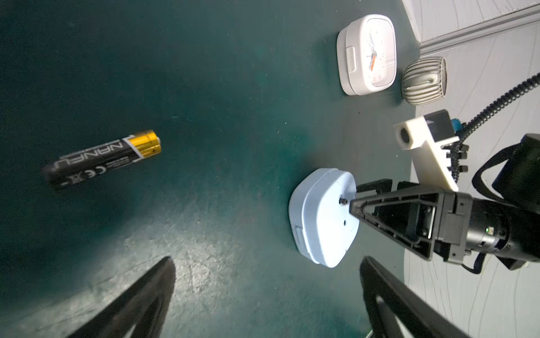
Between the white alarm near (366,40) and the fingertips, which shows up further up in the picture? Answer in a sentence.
In the picture, the white alarm near (366,40) appears further up.
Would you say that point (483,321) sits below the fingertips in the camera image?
Yes.
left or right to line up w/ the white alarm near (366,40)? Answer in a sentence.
The side of the gripper that the white alarm near (366,40) is on is the right.
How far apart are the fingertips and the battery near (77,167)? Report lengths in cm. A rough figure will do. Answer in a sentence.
From the end effector fingertips to the battery near (77,167) it is 10cm.
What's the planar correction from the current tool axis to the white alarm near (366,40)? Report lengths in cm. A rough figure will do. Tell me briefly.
Shift 12cm right and 11cm up.
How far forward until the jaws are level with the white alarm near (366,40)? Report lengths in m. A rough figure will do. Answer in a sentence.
Projected onto the approach axis, the distance from the fingertips to the white alarm near (366,40) comes to 0.21m.
